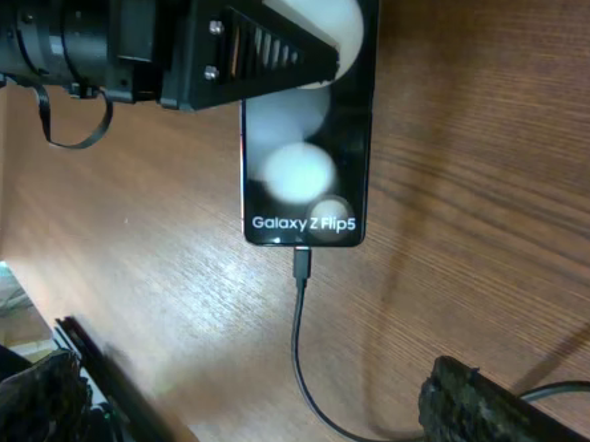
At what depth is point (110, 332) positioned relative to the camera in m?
0.514

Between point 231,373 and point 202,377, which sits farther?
point 202,377

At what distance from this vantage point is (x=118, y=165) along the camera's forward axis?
48.3 cm

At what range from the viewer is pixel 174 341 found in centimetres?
42.3

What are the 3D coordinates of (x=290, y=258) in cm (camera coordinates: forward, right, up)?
(32.2, -0.4, -2.8)

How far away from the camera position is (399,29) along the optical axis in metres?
0.258

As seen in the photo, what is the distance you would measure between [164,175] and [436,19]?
0.283m

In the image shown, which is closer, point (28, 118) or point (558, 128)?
point (558, 128)

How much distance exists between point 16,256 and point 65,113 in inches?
13.11

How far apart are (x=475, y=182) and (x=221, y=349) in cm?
25.2

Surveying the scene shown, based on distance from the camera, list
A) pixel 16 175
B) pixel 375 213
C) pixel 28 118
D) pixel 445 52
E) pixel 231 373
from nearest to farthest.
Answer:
pixel 445 52 < pixel 375 213 < pixel 231 373 < pixel 28 118 < pixel 16 175

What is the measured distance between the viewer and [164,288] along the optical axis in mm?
432

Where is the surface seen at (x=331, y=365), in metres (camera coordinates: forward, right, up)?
(0.302, 0.025, -0.100)

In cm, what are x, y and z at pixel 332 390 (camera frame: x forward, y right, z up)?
(30.2, 2.6, -11.8)

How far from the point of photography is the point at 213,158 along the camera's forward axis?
372 millimetres

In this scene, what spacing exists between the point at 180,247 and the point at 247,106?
0.230m

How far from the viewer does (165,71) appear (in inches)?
7.77

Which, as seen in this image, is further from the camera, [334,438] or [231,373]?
[231,373]

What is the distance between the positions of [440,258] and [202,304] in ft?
0.739

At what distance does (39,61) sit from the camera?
0.657ft

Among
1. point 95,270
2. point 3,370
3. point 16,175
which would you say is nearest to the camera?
point 95,270

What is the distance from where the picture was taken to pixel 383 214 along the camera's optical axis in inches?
10.67

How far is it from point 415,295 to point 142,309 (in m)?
0.315
